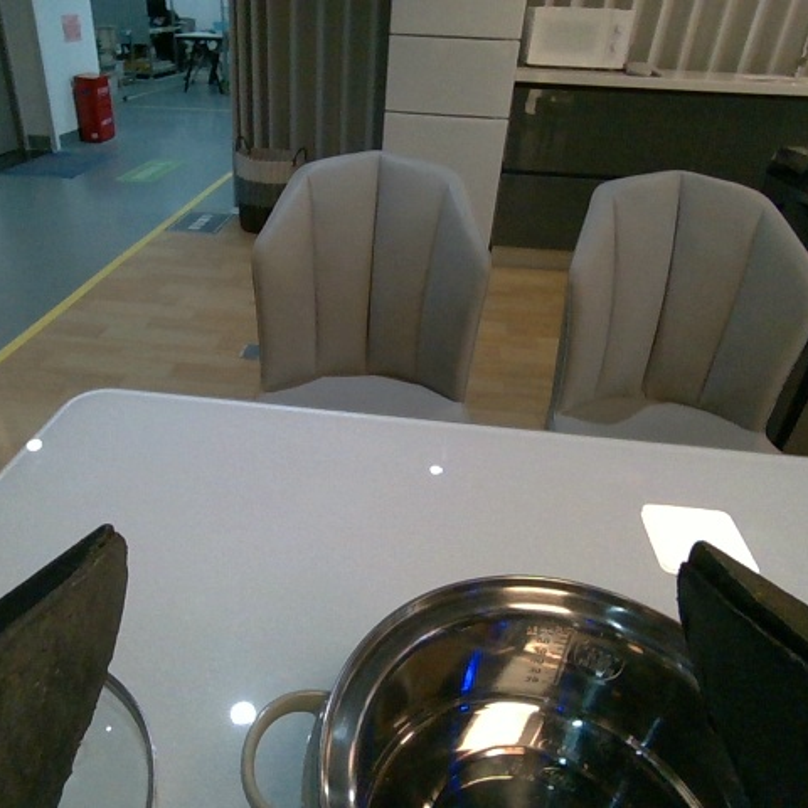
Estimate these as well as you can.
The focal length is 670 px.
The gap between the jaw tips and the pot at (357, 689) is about 268 mm.
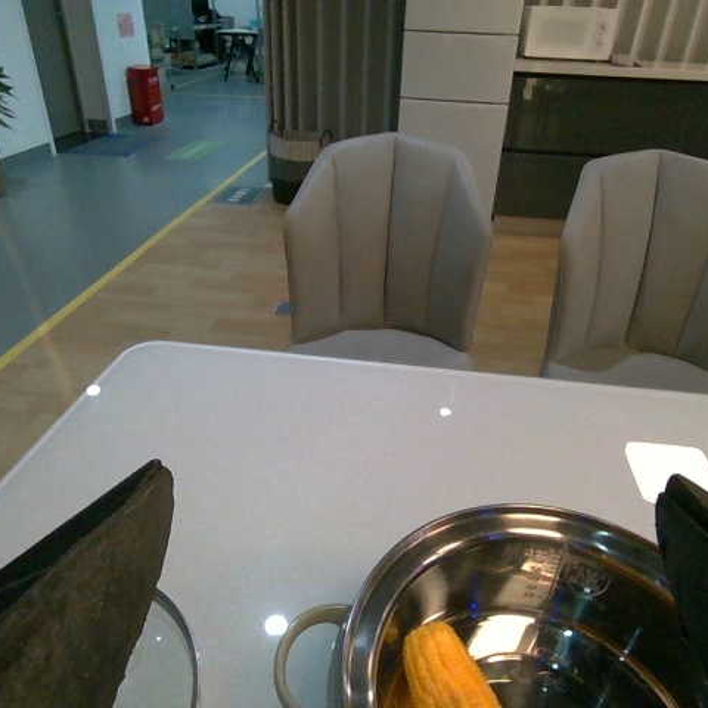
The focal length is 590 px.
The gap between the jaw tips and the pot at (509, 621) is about 344 mm.
